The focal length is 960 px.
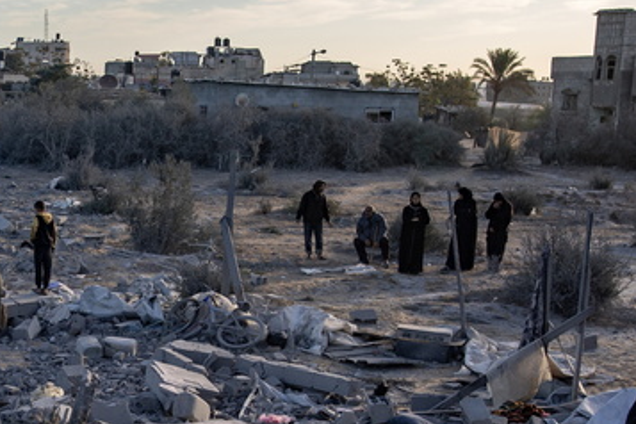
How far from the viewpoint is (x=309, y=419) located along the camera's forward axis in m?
7.68

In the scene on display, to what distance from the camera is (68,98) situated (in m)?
34.4

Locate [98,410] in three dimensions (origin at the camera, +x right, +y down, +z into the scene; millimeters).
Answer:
(-1595, 1457, 6839)

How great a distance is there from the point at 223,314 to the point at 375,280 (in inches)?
177

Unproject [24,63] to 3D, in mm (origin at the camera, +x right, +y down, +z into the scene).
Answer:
(-16628, -8516, 53015)

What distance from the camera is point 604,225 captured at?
21.0 meters

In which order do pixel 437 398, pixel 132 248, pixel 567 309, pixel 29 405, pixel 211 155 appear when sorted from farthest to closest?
1. pixel 211 155
2. pixel 132 248
3. pixel 567 309
4. pixel 437 398
5. pixel 29 405

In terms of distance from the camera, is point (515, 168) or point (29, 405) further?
point (515, 168)

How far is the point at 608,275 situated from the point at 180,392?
681 centimetres

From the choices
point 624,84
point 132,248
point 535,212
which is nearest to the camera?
point 132,248

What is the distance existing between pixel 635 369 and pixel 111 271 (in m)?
6.82

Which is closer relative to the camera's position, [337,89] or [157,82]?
[337,89]

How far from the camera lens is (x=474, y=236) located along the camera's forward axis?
14.6 metres

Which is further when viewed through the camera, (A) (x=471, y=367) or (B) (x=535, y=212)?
(B) (x=535, y=212)

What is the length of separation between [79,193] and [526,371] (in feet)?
52.2

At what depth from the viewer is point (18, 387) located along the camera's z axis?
314 inches

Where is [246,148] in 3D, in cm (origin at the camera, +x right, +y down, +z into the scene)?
(-224, -197, 3004)

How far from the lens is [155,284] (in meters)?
11.5

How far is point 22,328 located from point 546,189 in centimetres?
1926

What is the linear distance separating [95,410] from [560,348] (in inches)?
207

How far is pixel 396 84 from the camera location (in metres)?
51.8

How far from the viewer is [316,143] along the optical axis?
31.3 meters

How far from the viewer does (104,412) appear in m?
6.80
